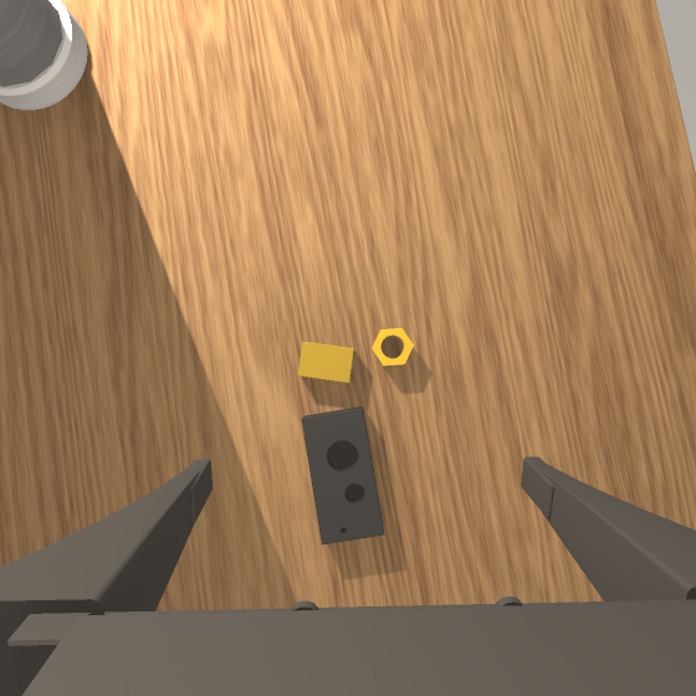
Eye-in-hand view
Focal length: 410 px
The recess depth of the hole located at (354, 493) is 1.0 centimetres.
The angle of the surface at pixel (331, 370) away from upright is 90 deg.
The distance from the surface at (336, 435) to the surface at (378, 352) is 6.5 centimetres.
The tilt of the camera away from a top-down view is 4 deg.
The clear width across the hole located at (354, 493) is 1.4 centimetres.
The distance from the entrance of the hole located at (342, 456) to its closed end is 1.2 centimetres.
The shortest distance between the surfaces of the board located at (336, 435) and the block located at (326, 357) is 1.8 centimetres.
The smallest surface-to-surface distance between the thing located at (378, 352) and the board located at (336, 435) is 3.3 centimetres.
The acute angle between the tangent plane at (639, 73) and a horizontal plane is 0 deg.
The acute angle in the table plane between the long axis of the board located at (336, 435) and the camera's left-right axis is 80 deg.
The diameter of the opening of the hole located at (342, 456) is 2.2 centimetres.
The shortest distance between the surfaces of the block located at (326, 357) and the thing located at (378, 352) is 1.2 centimetres.
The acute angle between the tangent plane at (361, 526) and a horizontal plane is 0 deg.
